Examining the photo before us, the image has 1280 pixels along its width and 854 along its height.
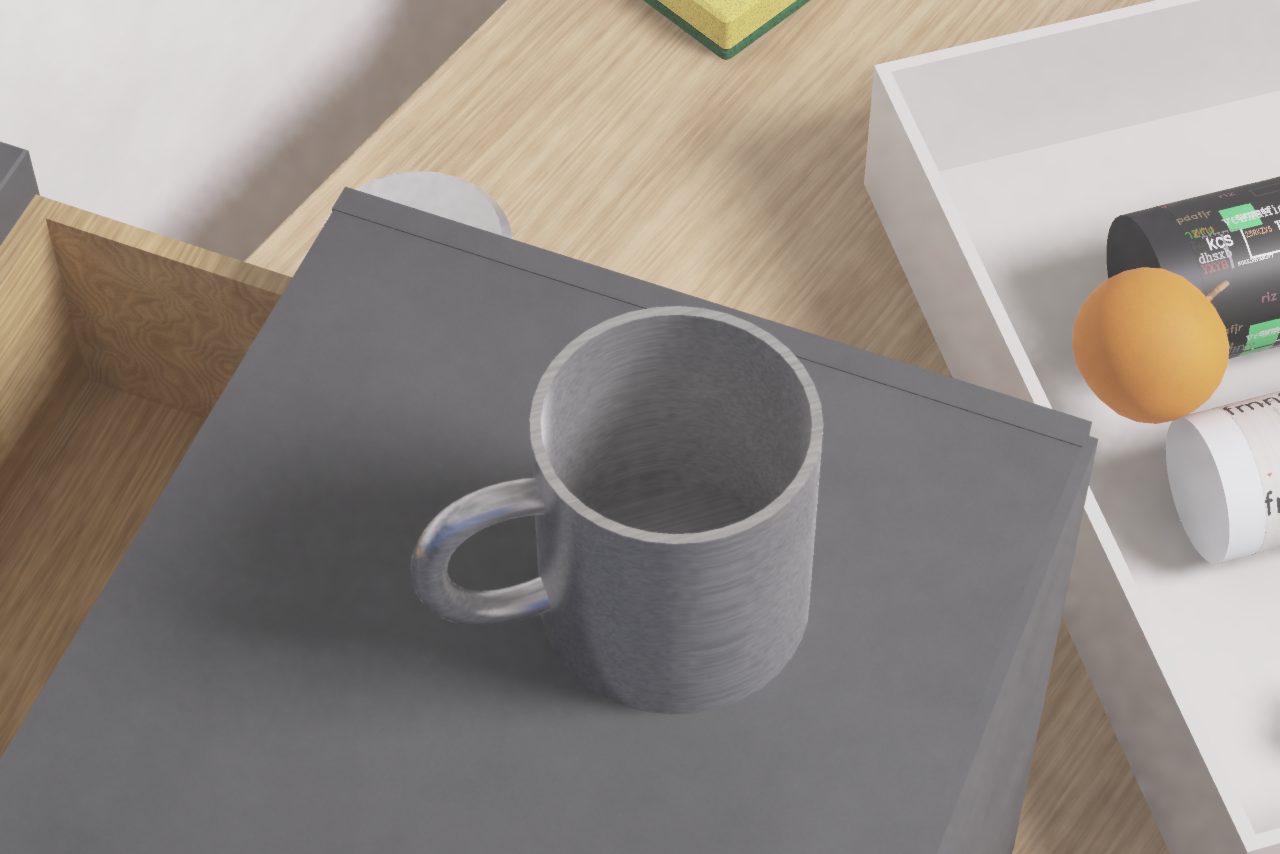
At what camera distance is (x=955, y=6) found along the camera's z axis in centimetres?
135.8

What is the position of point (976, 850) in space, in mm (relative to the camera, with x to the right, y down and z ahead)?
(106, 133, 943)

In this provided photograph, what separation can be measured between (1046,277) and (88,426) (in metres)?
0.426

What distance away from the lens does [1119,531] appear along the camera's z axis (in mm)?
1186

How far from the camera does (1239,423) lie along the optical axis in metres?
1.146

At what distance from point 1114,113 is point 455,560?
53.1 cm

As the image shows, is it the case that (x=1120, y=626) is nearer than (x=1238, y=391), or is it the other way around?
(x=1120, y=626)

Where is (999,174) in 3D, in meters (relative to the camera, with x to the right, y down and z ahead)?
(0.155, -0.109, 1.295)

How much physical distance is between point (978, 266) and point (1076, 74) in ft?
0.464

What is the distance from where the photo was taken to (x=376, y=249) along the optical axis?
941mm

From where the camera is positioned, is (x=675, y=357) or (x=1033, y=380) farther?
(x=1033, y=380)

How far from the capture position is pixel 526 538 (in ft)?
2.877

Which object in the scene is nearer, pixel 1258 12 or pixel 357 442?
pixel 357 442

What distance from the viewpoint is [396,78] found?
4.967 ft

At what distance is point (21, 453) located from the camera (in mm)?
1031

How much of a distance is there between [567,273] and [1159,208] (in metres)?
0.360

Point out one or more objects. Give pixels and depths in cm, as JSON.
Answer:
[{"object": "mug", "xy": [657, 464], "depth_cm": 87.3}]

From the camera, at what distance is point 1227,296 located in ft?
3.888
